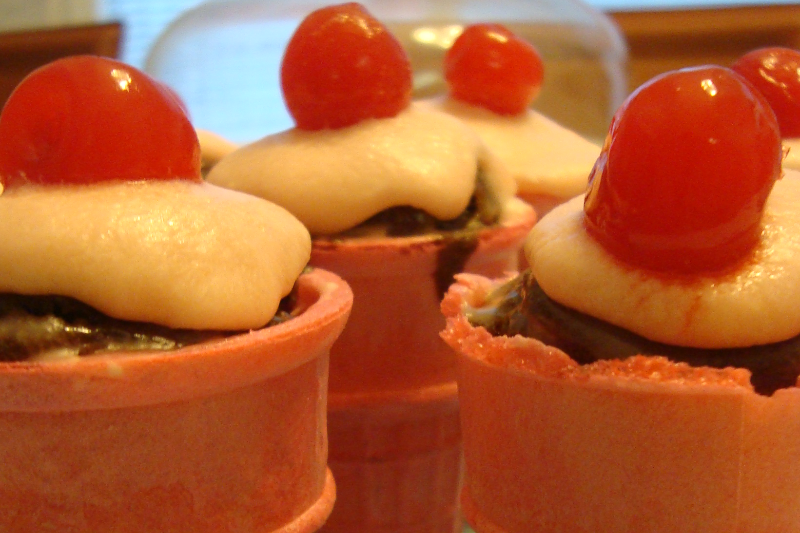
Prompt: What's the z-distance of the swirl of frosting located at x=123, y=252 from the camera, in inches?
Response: Approx. 8.1 in

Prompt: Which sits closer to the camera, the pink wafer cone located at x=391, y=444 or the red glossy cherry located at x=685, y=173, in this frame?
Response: The red glossy cherry

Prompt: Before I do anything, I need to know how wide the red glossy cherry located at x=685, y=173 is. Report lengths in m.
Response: Approx. 0.021 m

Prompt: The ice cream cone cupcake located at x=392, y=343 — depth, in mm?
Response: Approx. 274 mm

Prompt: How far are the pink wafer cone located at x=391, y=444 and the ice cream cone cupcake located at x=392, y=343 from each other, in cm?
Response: Approx. 2.2 cm

